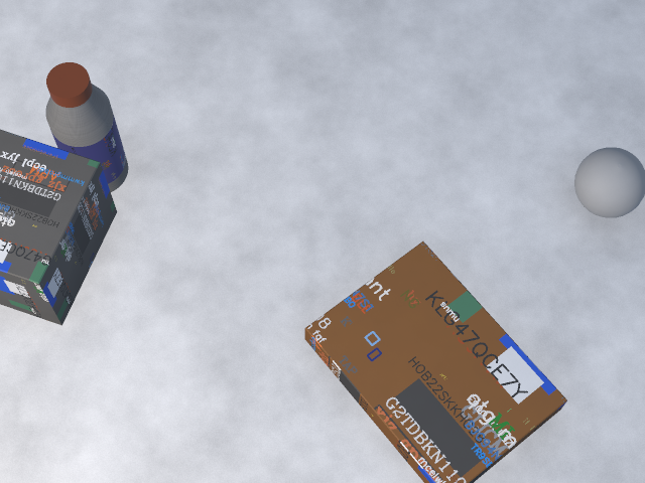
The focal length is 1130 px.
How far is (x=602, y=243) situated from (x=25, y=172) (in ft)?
1.482

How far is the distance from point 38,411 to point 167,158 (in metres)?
0.229

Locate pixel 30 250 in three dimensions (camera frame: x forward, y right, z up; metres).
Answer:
(0.806, -0.206, -0.006)

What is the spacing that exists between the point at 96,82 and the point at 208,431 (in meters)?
0.320

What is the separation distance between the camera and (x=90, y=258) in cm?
88.5

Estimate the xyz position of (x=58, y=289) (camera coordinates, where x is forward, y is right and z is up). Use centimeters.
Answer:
(83.9, -19.4, -3.5)

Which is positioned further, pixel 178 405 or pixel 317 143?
pixel 317 143

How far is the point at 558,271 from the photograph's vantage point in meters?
0.898

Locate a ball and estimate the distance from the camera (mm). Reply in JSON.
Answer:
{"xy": [611, 182], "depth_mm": 873}

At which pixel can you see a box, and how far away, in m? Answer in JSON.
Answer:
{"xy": [433, 369], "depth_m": 0.836}

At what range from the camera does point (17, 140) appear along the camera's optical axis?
843 mm

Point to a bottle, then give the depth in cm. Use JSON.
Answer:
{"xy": [85, 121], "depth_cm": 82.7}

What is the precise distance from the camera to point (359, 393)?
0.829 metres

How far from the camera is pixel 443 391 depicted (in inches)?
32.63

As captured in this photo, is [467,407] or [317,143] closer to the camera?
[467,407]

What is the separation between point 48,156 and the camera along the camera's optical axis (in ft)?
2.749

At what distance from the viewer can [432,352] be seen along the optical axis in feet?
2.760

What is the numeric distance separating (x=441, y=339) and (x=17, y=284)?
0.311m

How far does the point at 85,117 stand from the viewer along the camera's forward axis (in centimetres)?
82.5
